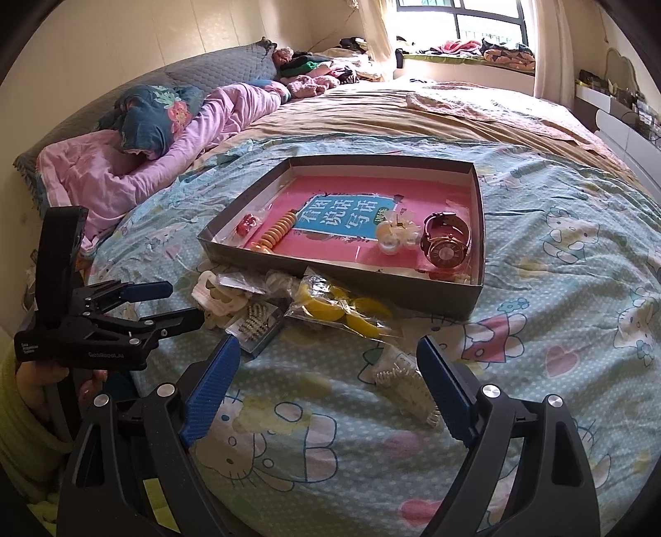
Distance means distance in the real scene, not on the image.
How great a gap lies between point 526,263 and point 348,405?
21.2 centimetres

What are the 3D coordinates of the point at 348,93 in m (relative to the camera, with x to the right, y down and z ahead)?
(0.112, -0.993, 1.153)

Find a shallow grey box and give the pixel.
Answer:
(479, 231)

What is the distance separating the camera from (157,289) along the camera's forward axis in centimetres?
21.8

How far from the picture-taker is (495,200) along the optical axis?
0.269m

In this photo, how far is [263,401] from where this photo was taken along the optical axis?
0.164 metres

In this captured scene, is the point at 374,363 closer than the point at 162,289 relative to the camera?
Yes

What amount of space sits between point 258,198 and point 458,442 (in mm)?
374

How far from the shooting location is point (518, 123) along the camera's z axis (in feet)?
1.613

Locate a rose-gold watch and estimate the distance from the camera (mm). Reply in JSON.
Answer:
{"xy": [446, 244], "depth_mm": 200}

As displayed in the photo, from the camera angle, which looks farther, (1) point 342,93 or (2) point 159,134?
(1) point 342,93

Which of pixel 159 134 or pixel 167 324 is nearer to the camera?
pixel 167 324

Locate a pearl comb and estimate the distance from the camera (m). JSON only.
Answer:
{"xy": [407, 386], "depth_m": 0.144}

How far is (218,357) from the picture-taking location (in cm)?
9.2

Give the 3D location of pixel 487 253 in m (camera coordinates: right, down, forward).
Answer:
(0.161, -0.019, 0.219)

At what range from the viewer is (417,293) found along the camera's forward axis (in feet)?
0.590

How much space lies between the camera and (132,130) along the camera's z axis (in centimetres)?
43.9

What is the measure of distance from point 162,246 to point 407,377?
1.324 feet

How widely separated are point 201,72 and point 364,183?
1753 mm

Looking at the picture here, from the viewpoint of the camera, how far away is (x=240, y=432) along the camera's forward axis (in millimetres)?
148
